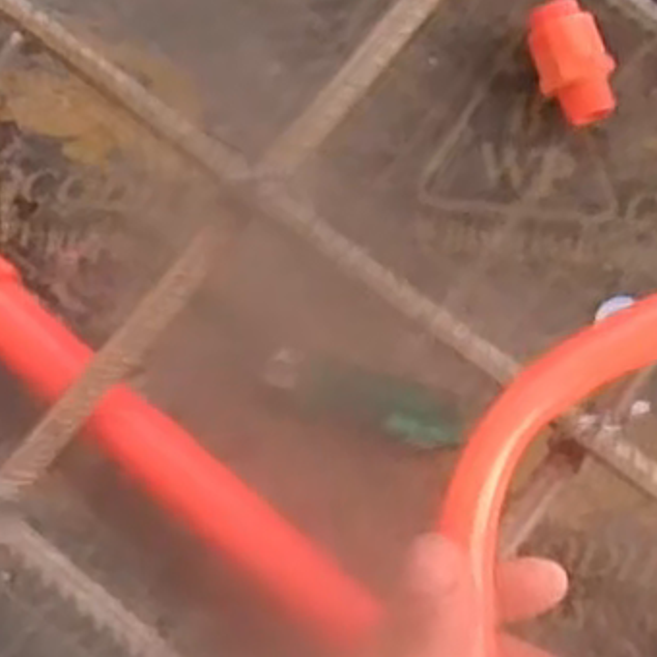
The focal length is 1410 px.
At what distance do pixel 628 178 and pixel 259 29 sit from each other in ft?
0.554

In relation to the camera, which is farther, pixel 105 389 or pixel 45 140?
pixel 45 140

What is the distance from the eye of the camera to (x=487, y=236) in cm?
57.7

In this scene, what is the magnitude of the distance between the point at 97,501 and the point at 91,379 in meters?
0.073

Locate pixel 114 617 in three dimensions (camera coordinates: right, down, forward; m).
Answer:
(-0.073, 0.099, 0.502)

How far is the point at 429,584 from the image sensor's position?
44.0 centimetres

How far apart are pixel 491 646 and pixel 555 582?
0.033 m

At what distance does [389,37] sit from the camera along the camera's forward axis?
53.5 centimetres

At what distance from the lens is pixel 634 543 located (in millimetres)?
556

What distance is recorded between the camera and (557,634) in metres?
0.551

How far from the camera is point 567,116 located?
56.9 cm

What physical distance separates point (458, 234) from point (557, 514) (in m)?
0.119

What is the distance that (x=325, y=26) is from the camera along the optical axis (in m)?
0.597

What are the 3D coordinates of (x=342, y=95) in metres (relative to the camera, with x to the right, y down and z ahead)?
(0.005, -0.088, 0.534)

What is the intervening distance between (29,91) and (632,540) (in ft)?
1.017

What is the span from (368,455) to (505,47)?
178 mm

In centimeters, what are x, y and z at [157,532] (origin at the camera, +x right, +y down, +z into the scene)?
(-6.8, 8.2, 58.7)

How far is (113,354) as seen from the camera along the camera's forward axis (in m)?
0.535

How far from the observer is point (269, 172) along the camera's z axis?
1.709 feet
